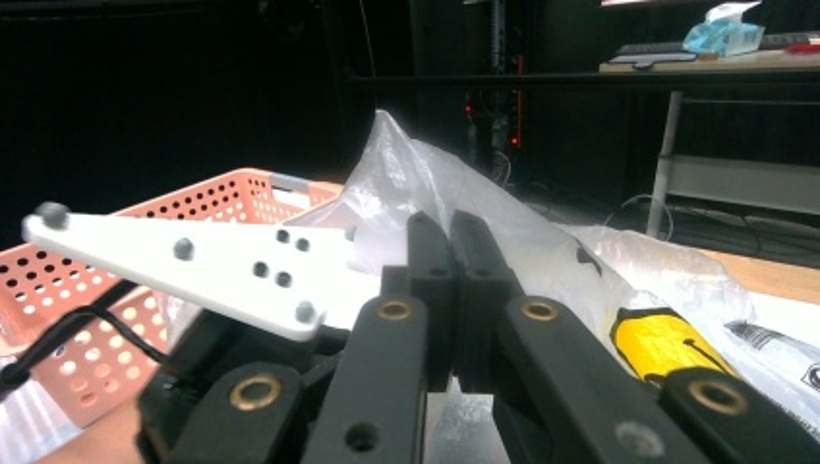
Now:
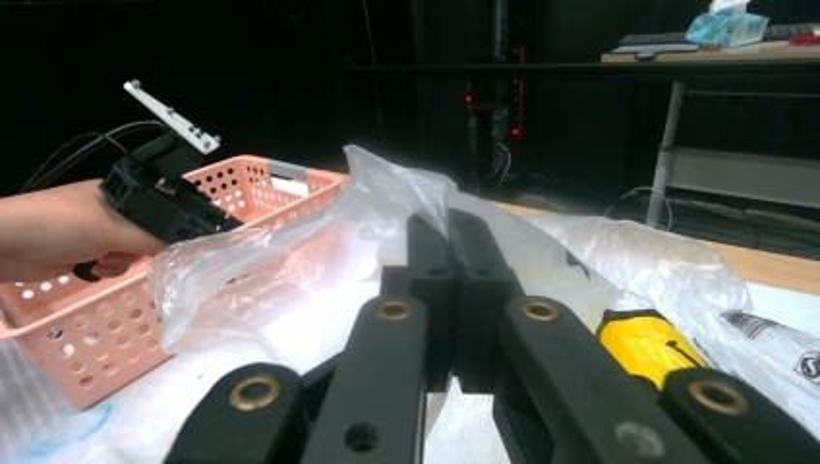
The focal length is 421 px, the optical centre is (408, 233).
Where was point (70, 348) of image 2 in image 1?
[71, 366]
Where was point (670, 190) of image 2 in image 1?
[670, 198]
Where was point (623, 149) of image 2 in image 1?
[622, 158]
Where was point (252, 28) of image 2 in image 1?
[253, 41]
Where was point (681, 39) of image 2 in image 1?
[678, 49]
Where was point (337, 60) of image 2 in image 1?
[337, 72]
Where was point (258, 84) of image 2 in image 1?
[258, 96]
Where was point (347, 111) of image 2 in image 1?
[347, 122]
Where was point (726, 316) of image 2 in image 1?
[730, 327]
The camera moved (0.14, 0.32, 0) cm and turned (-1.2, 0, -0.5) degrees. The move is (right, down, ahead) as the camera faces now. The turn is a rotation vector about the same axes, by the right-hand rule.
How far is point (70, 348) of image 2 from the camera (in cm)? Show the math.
In image 1: (71, 366)
Lens distortion: small
Corrected for the turn = (71, 366) rotated by (1.2, 0, 0.5) degrees = (72, 353)
Shift in y = 353 − 348 = 5 px, too small to triangulate
Depth by eye ≈ 28.0 cm
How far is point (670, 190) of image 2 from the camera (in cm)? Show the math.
In image 1: (670, 198)
Lens distortion: small
Corrected for the turn = (670, 198) rotated by (1.2, 0, 0.5) degrees = (671, 191)
Shift in x = 671 − 670 = 1 px, too small to triangulate
Depth by eye ≈ 153.9 cm
